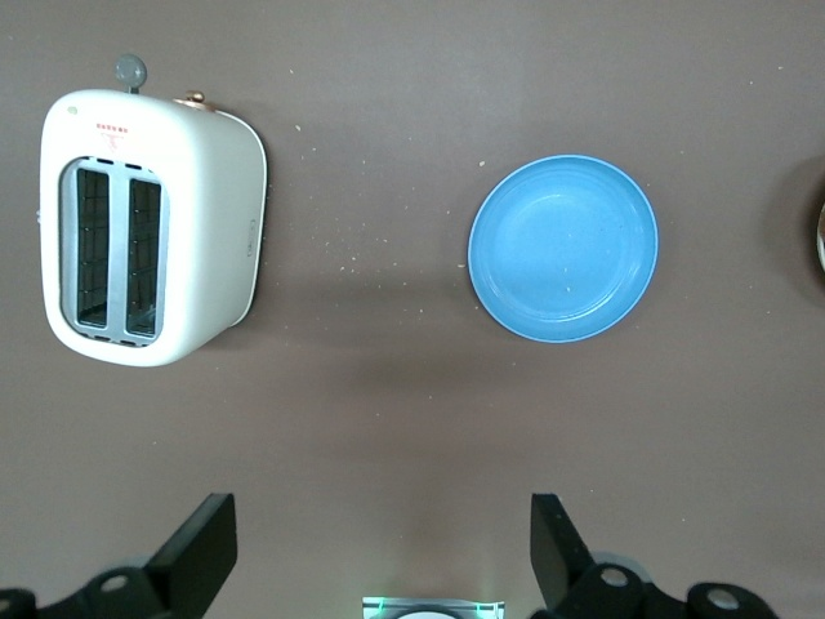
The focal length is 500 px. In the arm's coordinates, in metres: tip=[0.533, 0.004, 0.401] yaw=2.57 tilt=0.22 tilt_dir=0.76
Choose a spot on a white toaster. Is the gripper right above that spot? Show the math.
White toaster: at (152, 183)
Going straight down, the gripper lands at: (425, 261)
Error right in the picture ≈ -0.209 m
Error up in the picture ≈ 0.095 m
Picture right, in the arm's axes = (cos(yaw), sin(yaw)) = (cos(2.57), sin(2.57)) = (-0.841, 0.541)
Picture up, in the arm's axes = (-sin(yaw), cos(yaw)) = (-0.541, -0.841)
Move = error right × picture right + error up × picture up = -0.209 × (-0.841, 0.541) + 0.095 × (-0.541, -0.841) = (0.124, -0.193) m
New position = tip + move = (0.533, 0.004) + (0.124, -0.193) = (0.657, -0.189) m
Length of the move = √(0.124² + (-0.193)²) = 0.229 m
Lined up (within 0.02 m)? 0.229 ≥ 0.02, so no
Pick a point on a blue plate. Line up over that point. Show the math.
Blue plate: at (562, 237)
Going straight down, the gripper lands at: (425, 261)
Error right in the picture ≈ 0.148 m
Error up in the picture ≈ 0.024 m
Picture right, in the arm's axes = (cos(yaw), sin(yaw)) = (cos(2.57), sin(2.57)) = (-0.841, 0.541)
Picture up, in the arm's axes = (-sin(yaw), cos(yaw)) = (-0.541, -0.841)
Move = error right × picture right + error up × picture up = 0.148 × (-0.841, 0.541) + 0.024 × (-0.541, -0.841) = (-0.137, 0.060) m
New position = tip + move = (0.533, 0.004) + (-0.137, 0.060) = (0.396, 0.064) m
Length of the move = √((-0.137)² + 0.060²) = 0.150 m
Lined up to begin with (within 0.02 m)? 0.150 ≥ 0.02, so no
